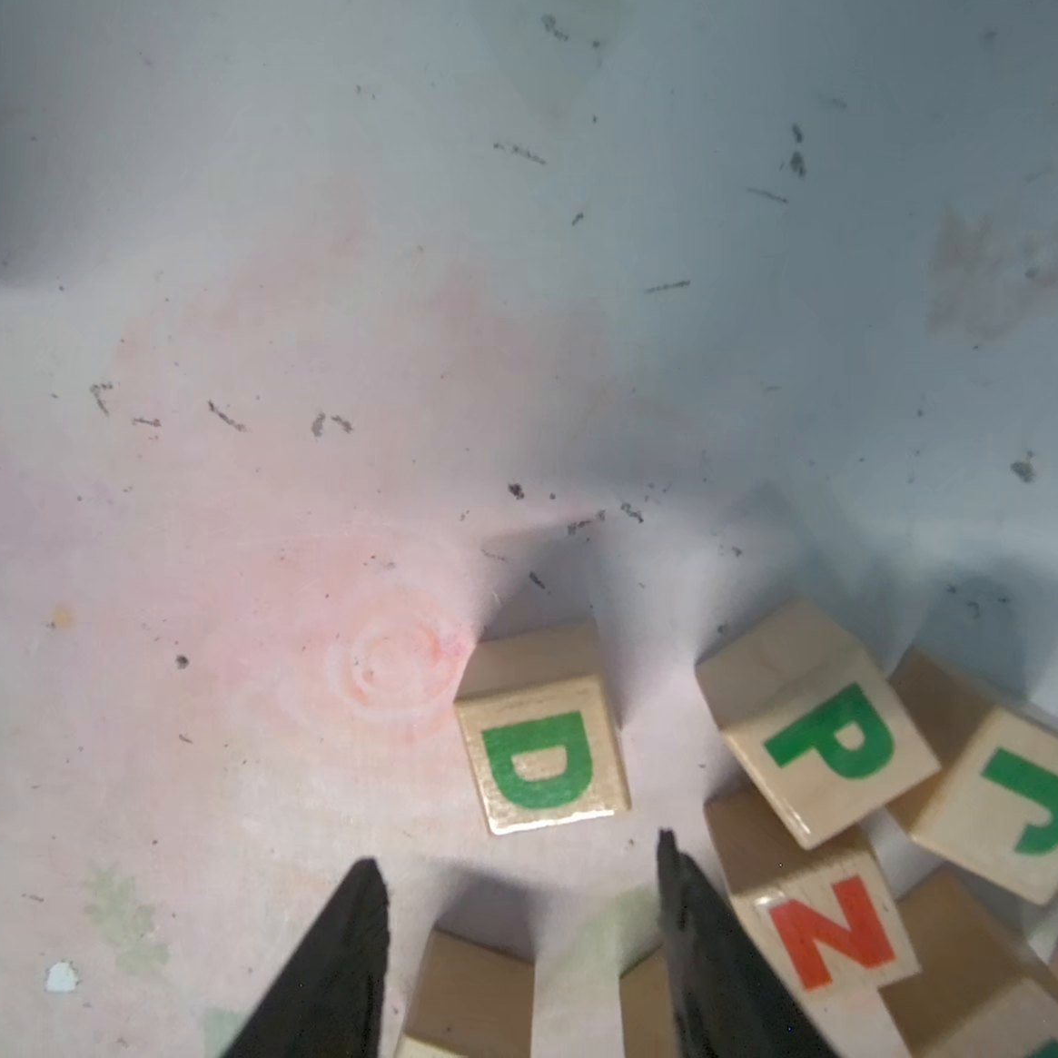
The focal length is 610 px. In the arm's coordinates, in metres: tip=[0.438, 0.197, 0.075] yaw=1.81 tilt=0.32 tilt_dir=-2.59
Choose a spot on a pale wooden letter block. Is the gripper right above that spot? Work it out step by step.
Pale wooden letter block: at (816, 908)
Spot straight below the gripper: (541, 776)
Error right in the image: about 0.055 m
Error up in the image: about -0.024 m
Image right, in the arm's axes = (cos(yaw), sin(yaw)) = (cos(1.81), sin(1.81)) = (-0.237, 0.972)
Image up, in the arm's axes = (-sin(yaw), cos(yaw)) = (-0.972, -0.237)
Move = error right * image right + error up * image up = 0.055 * (-0.237, 0.972) + (-0.024) * (-0.972, -0.237) = (0.010, 0.059) m
New position = tip + move = (0.438, 0.197) + (0.010, 0.059) = (0.448, 0.256) m
Distance to move = sqrt(0.010^2 + 0.059^2) = 0.060 m
Lined up (within 0.02 m)? 0.060 >= 0.02, so no
